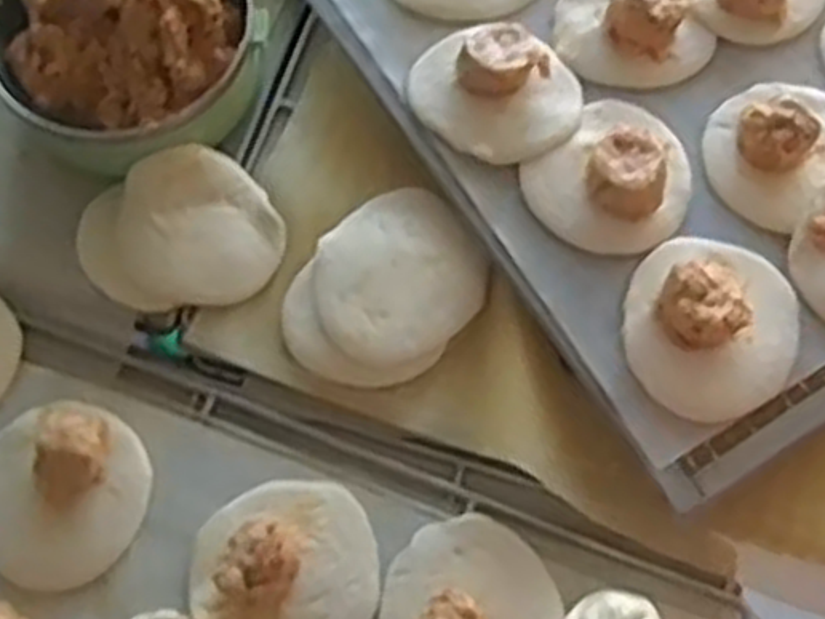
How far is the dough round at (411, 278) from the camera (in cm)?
61.2
